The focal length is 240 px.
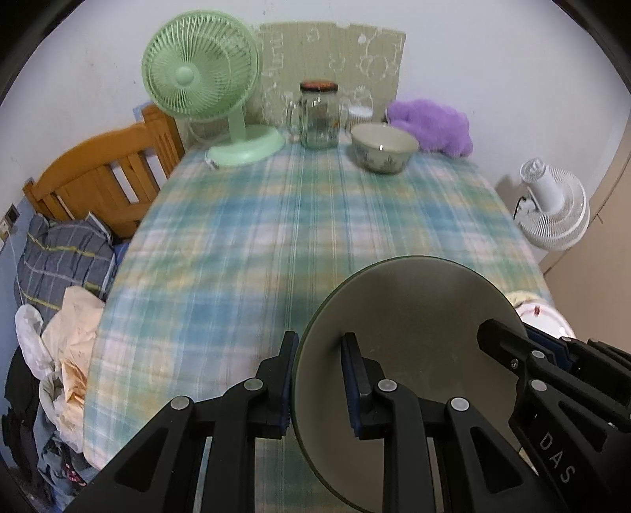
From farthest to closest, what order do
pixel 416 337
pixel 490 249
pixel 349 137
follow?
pixel 349 137 → pixel 490 249 → pixel 416 337

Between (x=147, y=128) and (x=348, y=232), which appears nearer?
(x=348, y=232)

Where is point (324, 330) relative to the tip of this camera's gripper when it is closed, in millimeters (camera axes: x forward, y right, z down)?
(-28, 3, -11)

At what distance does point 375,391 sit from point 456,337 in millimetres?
84

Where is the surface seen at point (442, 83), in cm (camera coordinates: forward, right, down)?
(39.6, 30.6, -47.0)

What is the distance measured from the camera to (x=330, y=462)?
0.08 metres

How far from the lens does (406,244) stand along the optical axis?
0.32 meters

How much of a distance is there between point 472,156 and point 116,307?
913 mm

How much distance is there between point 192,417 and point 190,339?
0.685 feet

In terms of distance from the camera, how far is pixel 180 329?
0.803ft

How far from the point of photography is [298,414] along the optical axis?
0.08 meters

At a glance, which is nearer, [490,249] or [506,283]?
[506,283]

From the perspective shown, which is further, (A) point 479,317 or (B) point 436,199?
(B) point 436,199

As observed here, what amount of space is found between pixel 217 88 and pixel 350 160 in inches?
11.15

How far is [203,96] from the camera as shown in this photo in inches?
10.63

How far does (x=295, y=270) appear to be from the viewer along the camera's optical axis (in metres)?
0.29

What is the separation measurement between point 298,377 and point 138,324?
274mm

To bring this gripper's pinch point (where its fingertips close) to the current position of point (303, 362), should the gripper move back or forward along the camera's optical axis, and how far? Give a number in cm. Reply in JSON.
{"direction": "back", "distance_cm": 4.1}

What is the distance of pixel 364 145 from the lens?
34.6cm

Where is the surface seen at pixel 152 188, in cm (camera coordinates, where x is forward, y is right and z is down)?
(60.9, -53.3, -27.8)

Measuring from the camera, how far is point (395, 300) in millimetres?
127

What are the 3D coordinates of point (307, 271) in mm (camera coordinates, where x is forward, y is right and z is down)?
(291, -13, -5)

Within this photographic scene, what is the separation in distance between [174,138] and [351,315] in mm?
662

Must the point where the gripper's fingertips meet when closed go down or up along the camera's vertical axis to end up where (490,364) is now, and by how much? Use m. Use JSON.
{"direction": "down", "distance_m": 0.018}

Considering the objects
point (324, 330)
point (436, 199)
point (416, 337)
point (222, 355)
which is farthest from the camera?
point (436, 199)

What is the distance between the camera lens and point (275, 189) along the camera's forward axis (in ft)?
1.24

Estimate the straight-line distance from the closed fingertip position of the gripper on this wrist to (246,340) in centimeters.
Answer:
13.9
